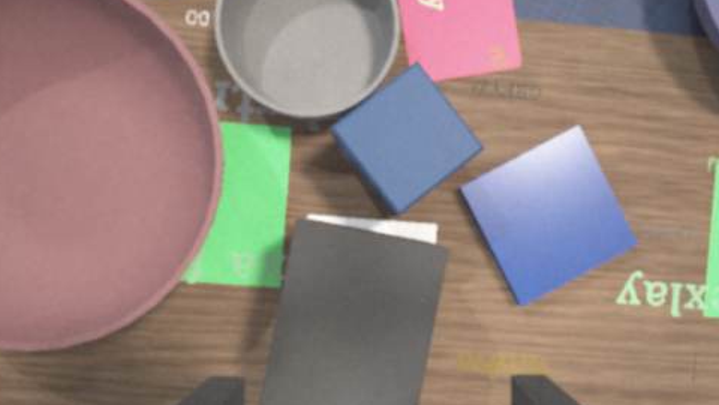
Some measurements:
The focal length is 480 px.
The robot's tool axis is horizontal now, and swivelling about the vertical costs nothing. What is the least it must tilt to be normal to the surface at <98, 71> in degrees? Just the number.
63
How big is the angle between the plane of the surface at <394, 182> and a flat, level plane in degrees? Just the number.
0
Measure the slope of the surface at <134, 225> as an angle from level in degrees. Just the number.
1
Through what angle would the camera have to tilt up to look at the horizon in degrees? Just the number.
88
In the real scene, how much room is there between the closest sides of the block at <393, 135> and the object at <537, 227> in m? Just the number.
0.01
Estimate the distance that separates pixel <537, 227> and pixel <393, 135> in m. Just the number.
0.09
